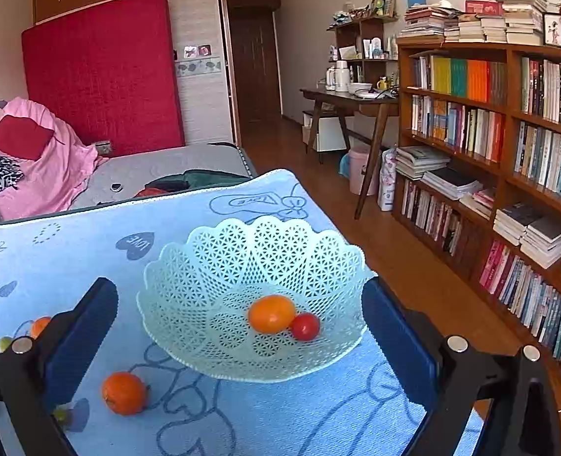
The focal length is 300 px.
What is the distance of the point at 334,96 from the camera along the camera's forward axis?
75.45 inches

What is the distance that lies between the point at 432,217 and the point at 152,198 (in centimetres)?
153.6

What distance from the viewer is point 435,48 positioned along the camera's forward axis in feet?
3.87

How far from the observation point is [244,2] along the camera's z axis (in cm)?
386.2

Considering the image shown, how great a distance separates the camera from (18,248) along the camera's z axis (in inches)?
14.90

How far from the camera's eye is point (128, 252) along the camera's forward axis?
389mm

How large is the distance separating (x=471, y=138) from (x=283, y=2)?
413.2 centimetres

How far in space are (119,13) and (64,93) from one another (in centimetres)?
103.2

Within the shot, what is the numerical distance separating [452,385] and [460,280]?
157.4 centimetres

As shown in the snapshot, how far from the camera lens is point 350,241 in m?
1.72

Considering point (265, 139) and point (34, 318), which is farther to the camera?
point (265, 139)

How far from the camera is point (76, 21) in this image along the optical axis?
207.8cm

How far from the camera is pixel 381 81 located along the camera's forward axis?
198.0cm

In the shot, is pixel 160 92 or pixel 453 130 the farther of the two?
pixel 160 92

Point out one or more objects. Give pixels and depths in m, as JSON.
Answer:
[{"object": "orange fruit", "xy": [271, 312], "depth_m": 0.262}, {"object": "lacy basket", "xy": [254, 262], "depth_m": 0.351}]

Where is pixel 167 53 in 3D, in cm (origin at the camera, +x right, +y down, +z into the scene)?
(-107.5, -171.3, 248.7)

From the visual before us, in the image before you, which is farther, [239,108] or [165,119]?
[239,108]

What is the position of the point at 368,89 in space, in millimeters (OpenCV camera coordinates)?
(598, -878, 1779)
